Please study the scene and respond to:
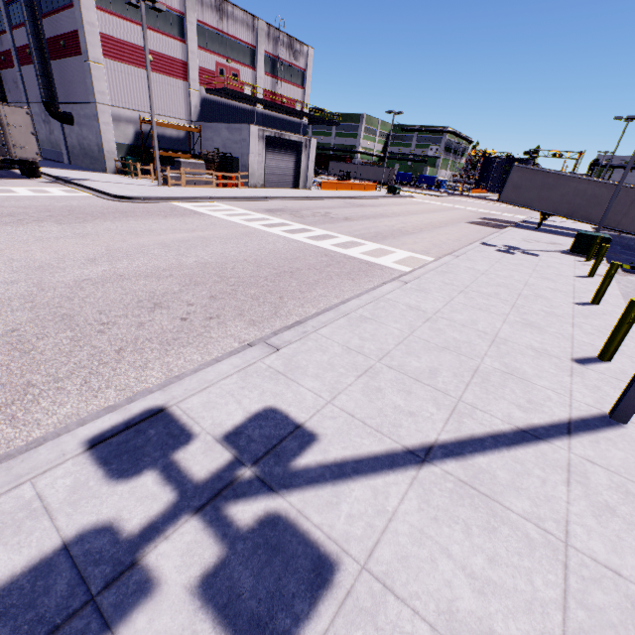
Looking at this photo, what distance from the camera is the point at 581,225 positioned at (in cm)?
3178

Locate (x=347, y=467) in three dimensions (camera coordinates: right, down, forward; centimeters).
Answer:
(30, 149, 314)

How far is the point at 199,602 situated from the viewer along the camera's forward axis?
6.82ft

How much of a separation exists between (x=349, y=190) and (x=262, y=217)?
26.7 m

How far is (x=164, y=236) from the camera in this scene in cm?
1127

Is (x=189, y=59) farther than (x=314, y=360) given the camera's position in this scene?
Yes

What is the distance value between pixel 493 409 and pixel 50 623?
4606 mm

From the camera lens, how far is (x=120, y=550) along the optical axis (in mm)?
2295

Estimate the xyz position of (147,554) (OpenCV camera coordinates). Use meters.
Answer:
(-1.23, 1.71, 2.29)

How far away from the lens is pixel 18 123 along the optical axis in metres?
18.5

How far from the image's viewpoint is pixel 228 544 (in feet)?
7.90

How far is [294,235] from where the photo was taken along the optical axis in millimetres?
13820

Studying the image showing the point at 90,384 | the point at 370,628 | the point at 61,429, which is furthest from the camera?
the point at 90,384

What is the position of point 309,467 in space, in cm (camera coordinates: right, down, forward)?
(-8, 146, 309)

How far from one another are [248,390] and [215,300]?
3.50m

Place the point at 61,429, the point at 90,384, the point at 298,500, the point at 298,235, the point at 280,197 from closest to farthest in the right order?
the point at 298,500 → the point at 61,429 → the point at 90,384 → the point at 298,235 → the point at 280,197

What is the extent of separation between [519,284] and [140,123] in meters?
31.0

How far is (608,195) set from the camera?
69.8ft

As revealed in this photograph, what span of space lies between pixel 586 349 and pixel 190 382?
716 centimetres

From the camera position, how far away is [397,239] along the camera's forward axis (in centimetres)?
1565

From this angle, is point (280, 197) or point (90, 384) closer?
point (90, 384)

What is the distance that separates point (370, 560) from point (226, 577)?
1.06 m

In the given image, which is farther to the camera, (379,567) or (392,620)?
(379,567)
